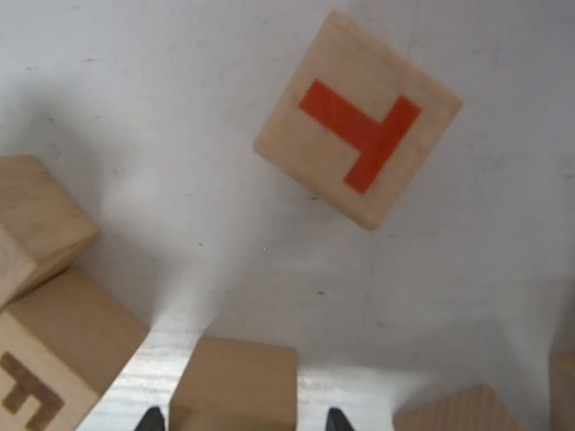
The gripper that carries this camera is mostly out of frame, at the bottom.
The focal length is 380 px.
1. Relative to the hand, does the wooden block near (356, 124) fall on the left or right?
Right
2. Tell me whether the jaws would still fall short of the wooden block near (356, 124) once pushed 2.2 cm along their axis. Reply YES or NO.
NO
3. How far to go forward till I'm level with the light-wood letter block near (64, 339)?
0.008 m
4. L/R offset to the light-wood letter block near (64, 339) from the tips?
Left by 0.045 m
